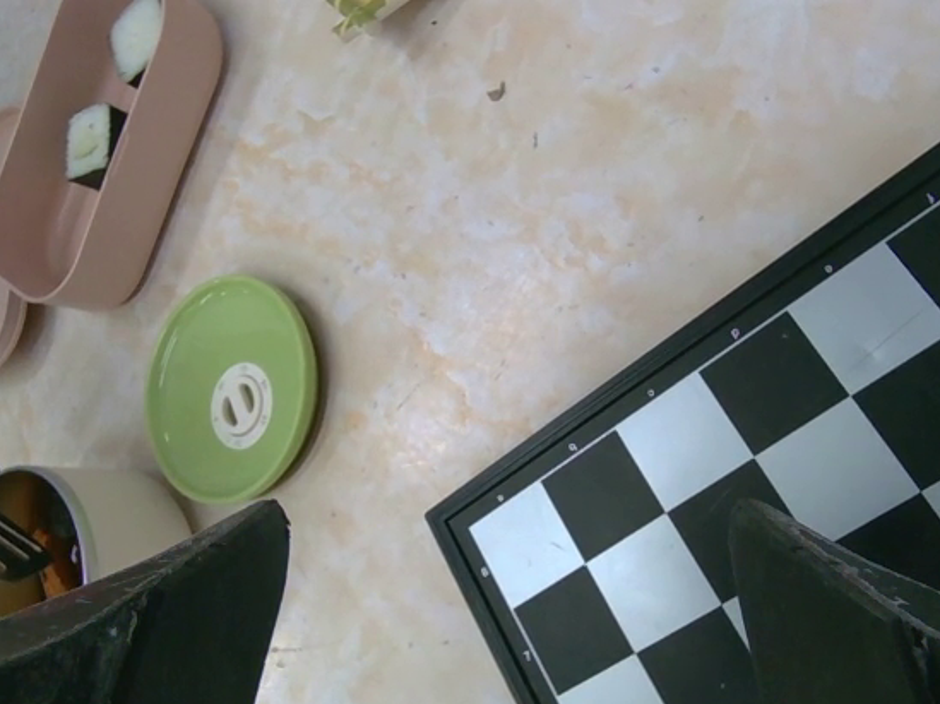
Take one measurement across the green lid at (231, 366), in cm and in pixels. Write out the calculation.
Actual size ≈ 11.2 cm
Edge pixels: (231, 278), (231, 501)
Apparent size = 501 - 278 = 223 px
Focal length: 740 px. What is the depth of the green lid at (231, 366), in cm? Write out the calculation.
Distance from the camera = focal length * actual size / apparent size = 740 * 11.2 / 223 = 37.2 cm
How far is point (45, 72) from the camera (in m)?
0.420
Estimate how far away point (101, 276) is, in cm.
40.6
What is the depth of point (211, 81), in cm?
40.5
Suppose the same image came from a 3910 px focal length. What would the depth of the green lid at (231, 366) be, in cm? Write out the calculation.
Distance from the camera = focal length * actual size / apparent size = 3910 * 11.2 / 223 = 196.4 cm
